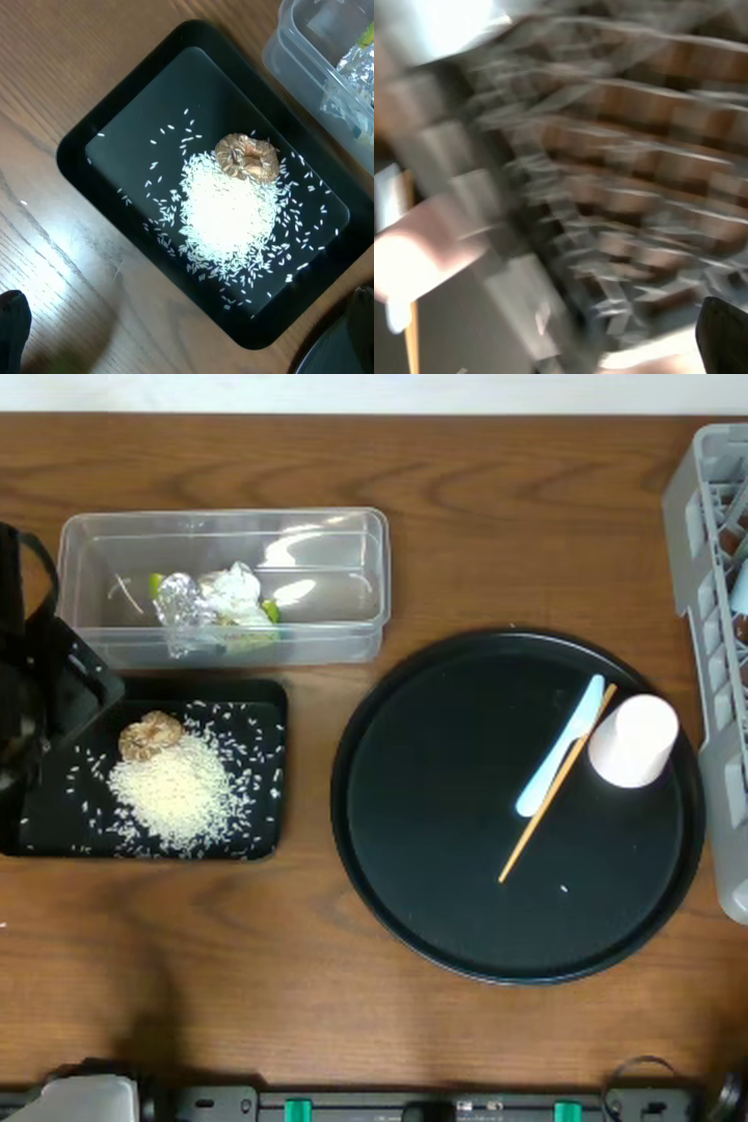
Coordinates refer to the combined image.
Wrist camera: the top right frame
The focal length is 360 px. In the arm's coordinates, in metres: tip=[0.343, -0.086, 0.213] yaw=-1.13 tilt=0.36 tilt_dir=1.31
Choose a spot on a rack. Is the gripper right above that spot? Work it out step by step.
Rack: pixel (640, 166)
Where the gripper would land: (588, 190)
Offset right in the image ~ 0.039 m
Offset up in the image ~ 0.021 m
Image right, in the arm's axes = (cos(yaw), sin(yaw)) = (cos(-1.13), sin(-1.13)) = (0.427, -0.904)
Image up, in the arm's axes = (-sin(yaw), cos(yaw)) = (0.904, 0.427)
Move = offset right * image right + offset up * image up = 0.039 * (0.427, -0.904) + 0.021 * (0.904, 0.427) = (0.036, -0.026) m
Goal = tip + move = (0.343, -0.086) + (0.036, -0.026) = (0.379, -0.112) m
Distance to move = sqrt(0.036**2 + (-0.026)**2) = 0.044 m
Lined up (within 0.02 m)? 0.044 >= 0.02, so no
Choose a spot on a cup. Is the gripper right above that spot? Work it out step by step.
Cup: pixel (424, 255)
Where the gripper would land: (588, 190)
Offset right in the image ~ -0.111 m
Offset up in the image ~ -0.041 m
Image right, in the arm's axes = (cos(yaw), sin(yaw)) = (cos(-1.13), sin(-1.13)) = (0.427, -0.904)
Image up, in the arm's axes = (-sin(yaw), cos(yaw)) = (0.904, 0.427)
Move = offset right * image right + offset up * image up = -0.111 * (0.427, -0.904) + (-0.041) * (0.904, 0.427) = (-0.084, 0.083) m
Goal = tip + move = (0.343, -0.086) + (-0.084, 0.083) = (0.259, -0.003) m
Distance to move = sqrt((-0.084)**2 + 0.083**2) = 0.118 m
Lined up (within 0.02 m)? 0.118 >= 0.02, so no
